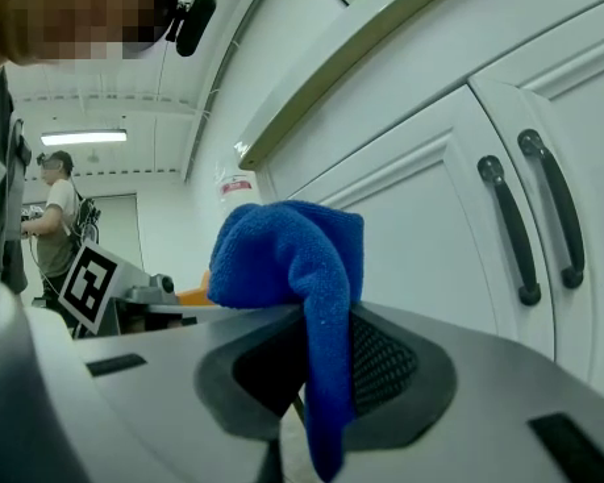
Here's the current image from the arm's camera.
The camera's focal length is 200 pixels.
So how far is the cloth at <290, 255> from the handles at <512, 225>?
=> 145 mm
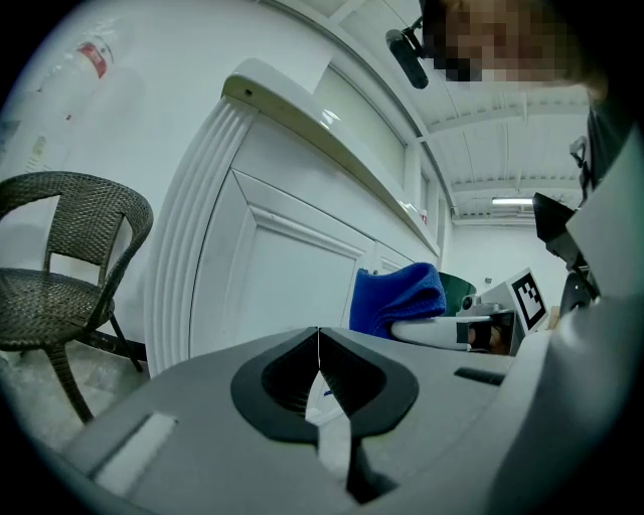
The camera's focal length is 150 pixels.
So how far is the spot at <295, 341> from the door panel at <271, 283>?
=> 118 mm
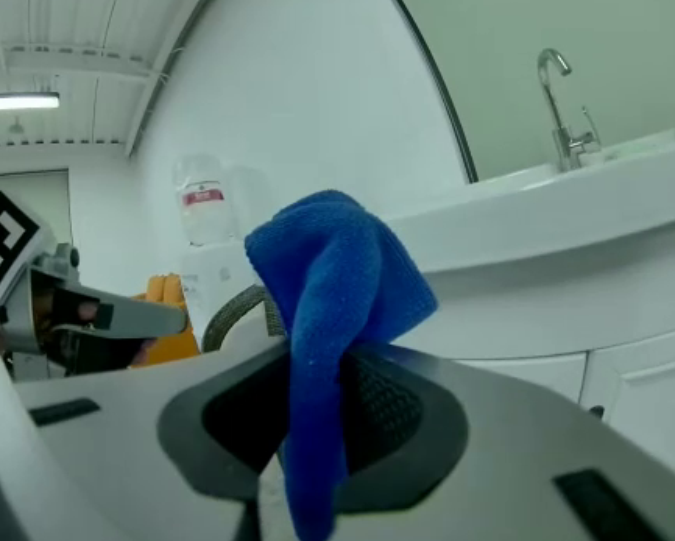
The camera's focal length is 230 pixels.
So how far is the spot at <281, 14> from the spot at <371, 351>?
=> 1449 mm
